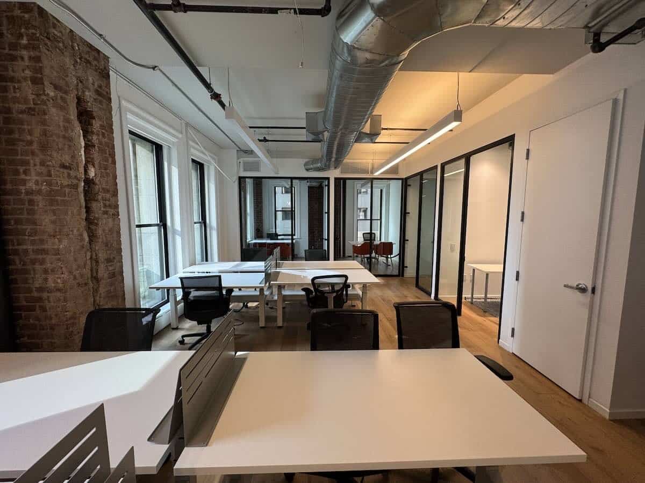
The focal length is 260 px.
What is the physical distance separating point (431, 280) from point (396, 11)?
483 centimetres

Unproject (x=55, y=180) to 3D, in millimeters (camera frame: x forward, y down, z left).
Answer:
(2094, -493, 2162)

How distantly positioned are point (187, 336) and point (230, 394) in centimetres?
251

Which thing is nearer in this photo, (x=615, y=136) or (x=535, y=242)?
(x=615, y=136)

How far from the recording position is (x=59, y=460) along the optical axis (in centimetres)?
63

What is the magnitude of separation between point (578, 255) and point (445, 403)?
6.73 feet

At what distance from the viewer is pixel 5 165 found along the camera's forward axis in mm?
2021

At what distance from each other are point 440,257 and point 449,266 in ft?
0.79

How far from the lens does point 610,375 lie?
2055 millimetres

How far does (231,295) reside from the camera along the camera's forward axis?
3.75m

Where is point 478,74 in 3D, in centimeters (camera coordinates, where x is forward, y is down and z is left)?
(292, -188, -176)

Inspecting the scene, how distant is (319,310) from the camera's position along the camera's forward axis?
1773mm

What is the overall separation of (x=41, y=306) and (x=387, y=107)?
14.9 feet

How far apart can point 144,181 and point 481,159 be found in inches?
220

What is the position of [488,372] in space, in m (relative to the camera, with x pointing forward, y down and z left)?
(1.48, 0.75, -0.95)

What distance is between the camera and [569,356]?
2.35 meters

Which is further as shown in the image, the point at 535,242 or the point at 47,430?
the point at 535,242

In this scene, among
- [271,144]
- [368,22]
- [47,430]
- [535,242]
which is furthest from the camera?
[271,144]

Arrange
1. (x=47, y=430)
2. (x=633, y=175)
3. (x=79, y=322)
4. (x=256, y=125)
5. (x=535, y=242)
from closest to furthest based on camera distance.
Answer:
(x=47, y=430), (x=633, y=175), (x=79, y=322), (x=535, y=242), (x=256, y=125)

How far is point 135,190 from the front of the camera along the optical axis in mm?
3498

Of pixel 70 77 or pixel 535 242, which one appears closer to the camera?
pixel 70 77

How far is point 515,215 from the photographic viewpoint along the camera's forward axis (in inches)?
120

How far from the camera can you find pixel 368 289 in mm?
5785
